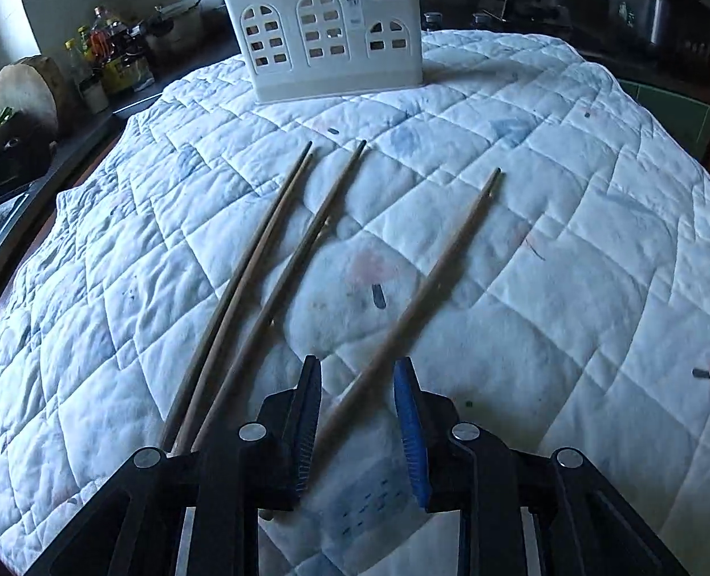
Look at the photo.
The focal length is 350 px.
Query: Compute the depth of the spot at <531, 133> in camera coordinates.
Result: about 25.1cm
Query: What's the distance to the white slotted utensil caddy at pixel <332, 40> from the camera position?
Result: about 28.4cm
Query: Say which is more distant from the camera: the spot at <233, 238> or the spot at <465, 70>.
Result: the spot at <465, 70>
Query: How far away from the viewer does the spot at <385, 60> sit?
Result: about 30.1cm
